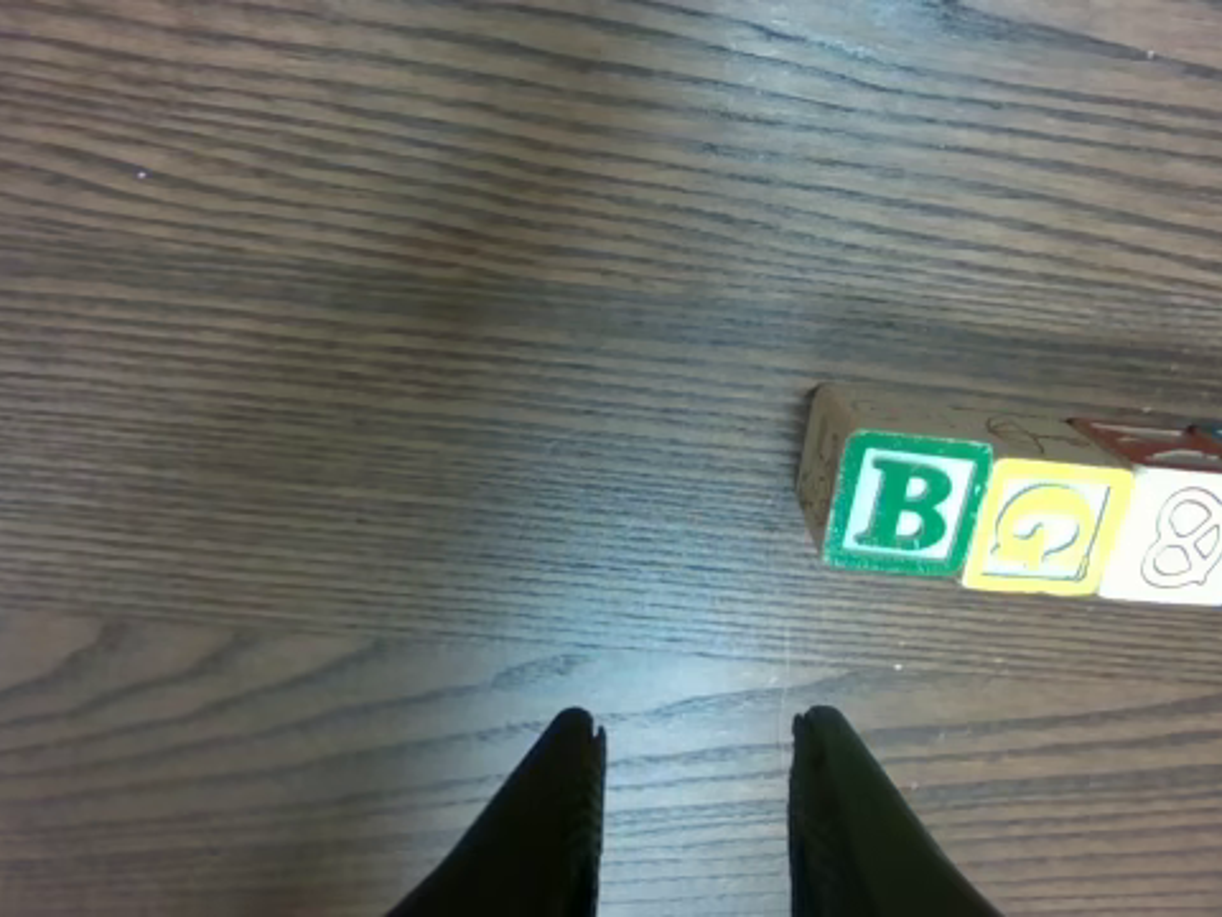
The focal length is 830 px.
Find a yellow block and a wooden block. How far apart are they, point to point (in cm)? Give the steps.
Yellow block: at (1052, 508), depth ≈ 16.6 cm
Wooden block: at (1200, 495), depth ≈ 16.5 cm
Gap across the image ≈ 3.0 cm
Depth gap = 16.6 − 16.5 = 0.1 cm
Straight-line distance = √(gap across the image² + depth gap²) = √(3.0² + 0.1²) = 3.0 cm
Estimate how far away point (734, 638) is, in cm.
20.9
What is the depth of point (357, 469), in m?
0.187
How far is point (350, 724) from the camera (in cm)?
21.3
